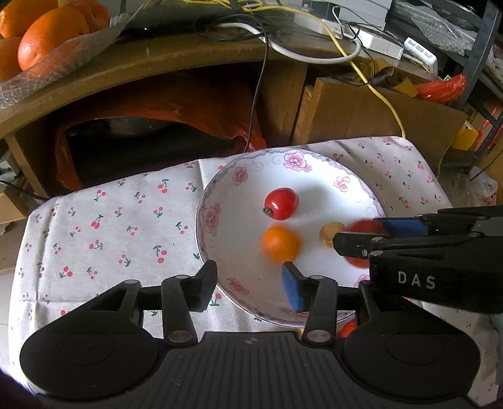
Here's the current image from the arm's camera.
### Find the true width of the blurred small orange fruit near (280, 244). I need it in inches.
About 1.4 inches.

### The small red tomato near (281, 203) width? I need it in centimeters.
Somewhere near 3.0 centimeters.

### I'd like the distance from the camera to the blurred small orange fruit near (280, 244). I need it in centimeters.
Approximately 19.3 centimeters.

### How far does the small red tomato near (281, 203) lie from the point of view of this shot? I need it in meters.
0.209 meters or so.

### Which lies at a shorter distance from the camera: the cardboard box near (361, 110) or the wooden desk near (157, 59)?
The wooden desk is in front.

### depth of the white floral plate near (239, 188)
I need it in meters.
The white floral plate near (239, 188) sits about 0.232 meters away.

